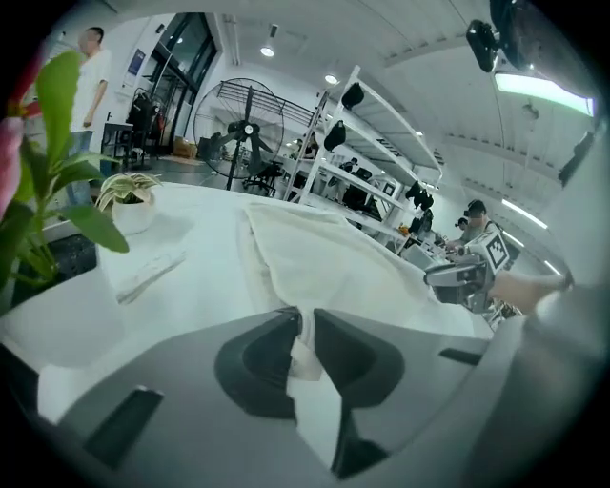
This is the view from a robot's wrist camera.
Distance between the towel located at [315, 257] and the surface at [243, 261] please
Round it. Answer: roughly 11 cm
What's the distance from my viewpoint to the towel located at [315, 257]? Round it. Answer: Estimated at 22 cm.
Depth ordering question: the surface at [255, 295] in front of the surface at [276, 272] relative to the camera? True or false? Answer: true
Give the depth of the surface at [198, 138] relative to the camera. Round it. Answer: Roughly 73 cm from the viewpoint.
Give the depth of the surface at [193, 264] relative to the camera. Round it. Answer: Somewhere near 13 cm.
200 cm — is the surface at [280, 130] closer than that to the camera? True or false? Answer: true
